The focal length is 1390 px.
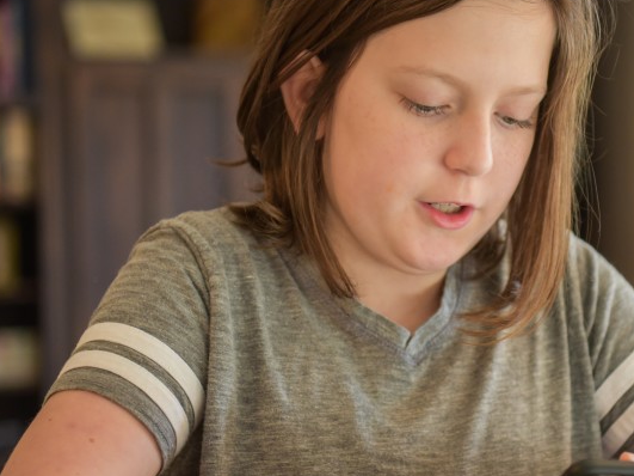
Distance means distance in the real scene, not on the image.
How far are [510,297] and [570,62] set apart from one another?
0.69ft

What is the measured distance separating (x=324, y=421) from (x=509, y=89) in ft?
0.98

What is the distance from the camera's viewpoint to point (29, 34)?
4645 mm

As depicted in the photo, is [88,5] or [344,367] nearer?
[344,367]

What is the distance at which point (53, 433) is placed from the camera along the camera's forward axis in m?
0.93

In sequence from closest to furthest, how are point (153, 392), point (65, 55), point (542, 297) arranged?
point (153, 392), point (542, 297), point (65, 55)

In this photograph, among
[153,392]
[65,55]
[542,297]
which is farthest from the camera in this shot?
[65,55]

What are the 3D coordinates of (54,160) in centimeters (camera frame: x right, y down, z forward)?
(-85, -25, 460)

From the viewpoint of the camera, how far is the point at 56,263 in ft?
15.1

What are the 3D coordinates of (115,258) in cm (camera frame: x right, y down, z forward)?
(-67, 7, 466)

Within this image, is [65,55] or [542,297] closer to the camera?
[542,297]

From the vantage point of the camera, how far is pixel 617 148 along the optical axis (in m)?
5.28

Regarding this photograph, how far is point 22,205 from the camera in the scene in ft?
15.2

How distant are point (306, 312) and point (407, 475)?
0.51 ft

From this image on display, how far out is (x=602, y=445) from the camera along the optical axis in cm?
121

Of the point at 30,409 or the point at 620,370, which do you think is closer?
the point at 620,370

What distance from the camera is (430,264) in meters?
1.08

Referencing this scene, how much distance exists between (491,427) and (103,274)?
3.61 metres

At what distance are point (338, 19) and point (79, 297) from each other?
3.66m

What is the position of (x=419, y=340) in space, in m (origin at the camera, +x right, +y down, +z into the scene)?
(0.09, 0.08, 1.16)

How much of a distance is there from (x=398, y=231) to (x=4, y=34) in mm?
3773

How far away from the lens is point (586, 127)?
142cm

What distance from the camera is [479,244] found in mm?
1234
